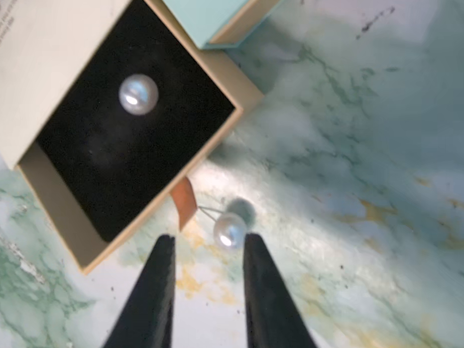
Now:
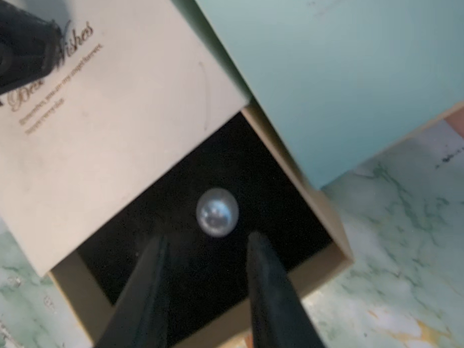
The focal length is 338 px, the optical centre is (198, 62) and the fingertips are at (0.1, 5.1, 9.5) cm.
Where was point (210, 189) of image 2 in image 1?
[131, 75]
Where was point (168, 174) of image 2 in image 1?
[93, 64]
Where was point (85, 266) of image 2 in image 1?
[51, 164]
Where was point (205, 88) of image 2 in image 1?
out of view
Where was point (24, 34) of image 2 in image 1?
out of view
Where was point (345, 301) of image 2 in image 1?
[288, 188]
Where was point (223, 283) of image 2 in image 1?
[157, 164]
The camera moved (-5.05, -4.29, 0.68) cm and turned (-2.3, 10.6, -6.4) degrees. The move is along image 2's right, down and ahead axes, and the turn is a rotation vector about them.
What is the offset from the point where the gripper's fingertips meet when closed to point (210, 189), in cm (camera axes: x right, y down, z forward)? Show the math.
Same point in image 1: (131, 75)
Lens distortion: small
With the camera's turn undone = (131, 75) rotated by (2.3, -10.6, 6.4) degrees = (63, 50)
Shift in x = 63 - 210 = -147 px
Pixels from centre = 63 - 198 = -135 px
Depth = (focal length * move right - pixels from centre * move ahead) / shift = (338 * (-5.05) - (-135) * 0.68) / (-147) = (-1706.9 - (-91.8)) / (-147) = -1615.1 / (-147) = 11.0 cm
Right of the camera: about 0.4 cm
Down from the camera: about 3.8 cm
From the fingertips = (right, down, depth) - fingertips = (0.4, 3.8, 11.0) - (0.1, 5.1, 9.5) = (0.3, -1.3, 1.5) cm
Would closing now pinch that exact spot? no
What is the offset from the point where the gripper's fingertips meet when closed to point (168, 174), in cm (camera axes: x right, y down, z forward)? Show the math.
Same point in image 1: (93, 64)
Lens distortion: small
With the camera's turn undone = (93, 64) rotated by (2.3, -10.6, 6.4) degrees = (21, 34)
Shift in x = 21 - 168 = -147 px
Pixels from centre = 21 - 198 = -177 px
Depth = (focal length * move right - pixels from centre * move ahead) / shift = (338 * (-5.05) - (-177) * 0.68) / (-147) = (-1706.9 - (-120.36)) / (-147) = -1586.54 / (-147) = 10.8 cm
Right of the camera: about -0.9 cm
Down from the camera: about 3.3 cm
From the fingertips = (right, down, depth) - fingertips = (-0.9, 3.3, 10.8) - (0.1, 5.1, 9.5) = (-1.0, -1.8, 1.3) cm
Would closing now pinch that exact spot? no
